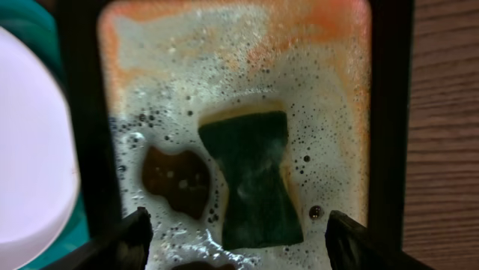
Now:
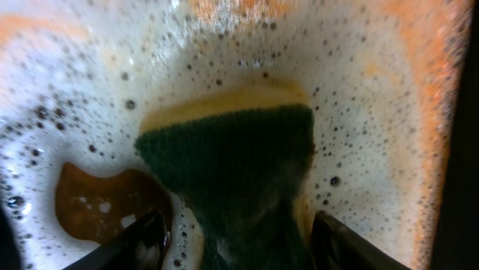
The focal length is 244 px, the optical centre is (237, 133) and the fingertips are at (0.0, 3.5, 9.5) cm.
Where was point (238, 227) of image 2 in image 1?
[249, 176]
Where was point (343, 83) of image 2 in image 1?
[307, 101]
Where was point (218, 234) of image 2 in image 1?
[238, 181]
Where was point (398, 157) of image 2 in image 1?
[343, 143]
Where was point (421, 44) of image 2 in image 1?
[349, 80]
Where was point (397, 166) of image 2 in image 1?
[343, 149]
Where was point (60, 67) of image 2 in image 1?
[154, 93]
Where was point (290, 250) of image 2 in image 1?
[278, 193]
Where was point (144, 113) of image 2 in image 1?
[197, 117]
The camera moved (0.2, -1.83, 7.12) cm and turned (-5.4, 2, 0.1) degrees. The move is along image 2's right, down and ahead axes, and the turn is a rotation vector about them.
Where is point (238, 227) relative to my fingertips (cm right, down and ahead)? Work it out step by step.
Match in image 1: (249, 176)
Lens distortion: small
Without the rotation = (249, 176) rotated by (5.4, -2, -0.1) degrees = (240, 153)
Parallax in y = 153 - 227 = -74 px
Pixels from centre = 153 - 133 = 20 px
Depth = (focal length * move down - pixels from centre * move ahead) / parallax = (244 * (-1.83) - 20 * 7.12) / (-74) = (-446.52 - 142.4) / (-74) = -588.92 / (-74) = 8.0 cm
Right of the camera = (x - centre x) * depth / focal length = (238 - 237) * 8.0 / 244 = 0.0 cm
Down from the camera = (y - centre y) * depth / focal length = (227 - 133) * 8.0 / 244 = 3.1 cm
Offset = (right, down, depth) - fingertips = (0.0, 3.1, 8.0) - (0.0, 3.5, 9.5) = (0.0, -0.4, -1.5) cm
Between the fingers? maybe
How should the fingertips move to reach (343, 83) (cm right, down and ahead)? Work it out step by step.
Match in image 1: (307, 101)
Lens distortion: small
Without the rotation = (307, 101) rotated by (5.4, -2, -0.1) degrees = (299, 78)
Parallax in x = 299 - 343 = -44 px
Pixels from centre = 299 - 237 = 62 px
Depth = (focal length * move right - pixels from centre * move ahead) / parallax = (244 * 0.2 - 62 * 7.12) / (-44) = (48.8 - 441.44) / (-44) = -392.64 / (-44) = 8.9 cm
Right of the camera = (x - centre x) * depth / focal length = (343 - 237) * 8.9 / 244 = 3.9 cm
Down from the camera = (y - centre y) * depth / focal length = (83 - 133) * 8.9 / 244 = -1.8 cm
Offset = (right, down, depth) - fingertips = (3.9, -1.8, 8.9) - (0.0, 3.5, 9.5) = (3.9, -5.3, -0.6) cm
Between the fingers? no
